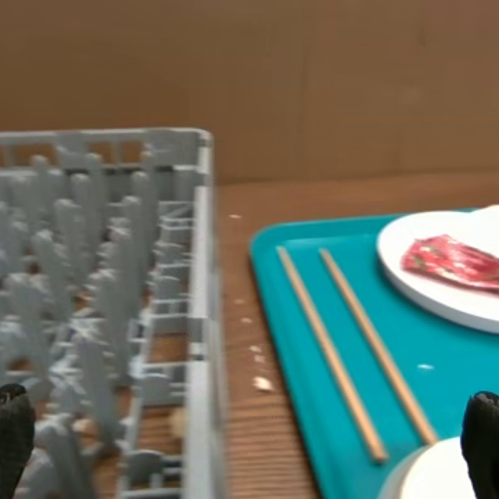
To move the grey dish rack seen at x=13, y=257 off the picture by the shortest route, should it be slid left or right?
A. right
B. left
B
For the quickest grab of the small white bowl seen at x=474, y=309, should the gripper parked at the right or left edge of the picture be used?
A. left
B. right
B
